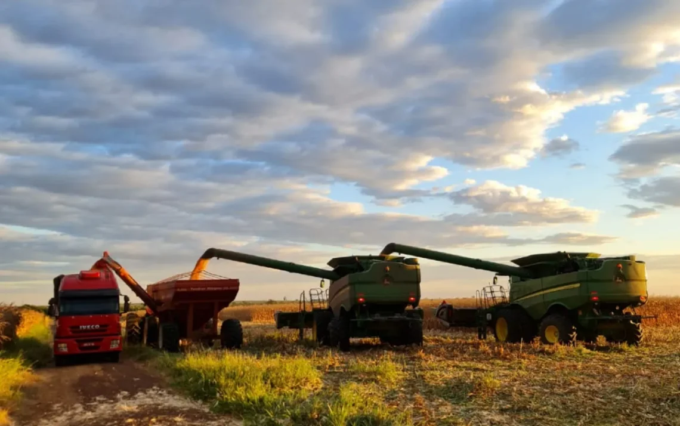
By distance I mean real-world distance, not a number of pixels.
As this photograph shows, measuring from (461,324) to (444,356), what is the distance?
6670mm

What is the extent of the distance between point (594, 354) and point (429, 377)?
22.1 ft

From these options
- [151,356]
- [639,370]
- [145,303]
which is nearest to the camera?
[639,370]

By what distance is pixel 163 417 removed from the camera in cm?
952

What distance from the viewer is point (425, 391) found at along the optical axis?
420 inches

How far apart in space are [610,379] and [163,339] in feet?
45.5

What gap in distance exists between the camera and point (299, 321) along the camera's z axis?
2270cm

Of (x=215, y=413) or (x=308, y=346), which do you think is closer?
(x=215, y=413)

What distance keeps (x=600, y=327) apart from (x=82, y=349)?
15.6m

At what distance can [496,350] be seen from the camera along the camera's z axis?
16.7 meters

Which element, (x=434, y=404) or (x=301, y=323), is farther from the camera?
(x=301, y=323)

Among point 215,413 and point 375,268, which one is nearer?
point 215,413

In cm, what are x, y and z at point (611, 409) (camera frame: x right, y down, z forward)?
(411, 298, 891)

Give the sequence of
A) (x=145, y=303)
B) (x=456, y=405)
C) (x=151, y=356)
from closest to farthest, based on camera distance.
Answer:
1. (x=456, y=405)
2. (x=151, y=356)
3. (x=145, y=303)

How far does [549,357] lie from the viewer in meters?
15.4

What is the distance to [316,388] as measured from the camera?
1095 cm

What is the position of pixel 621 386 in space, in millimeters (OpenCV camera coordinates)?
(5095, 3143, 10617)

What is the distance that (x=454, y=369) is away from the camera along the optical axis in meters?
13.5

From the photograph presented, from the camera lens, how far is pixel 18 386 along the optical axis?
1284 cm

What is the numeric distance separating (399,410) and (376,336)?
32.9 ft

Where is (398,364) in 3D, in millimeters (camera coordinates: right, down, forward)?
(1454, 3743, 14539)

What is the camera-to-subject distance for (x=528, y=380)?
37.9 feet

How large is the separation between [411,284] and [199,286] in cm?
706
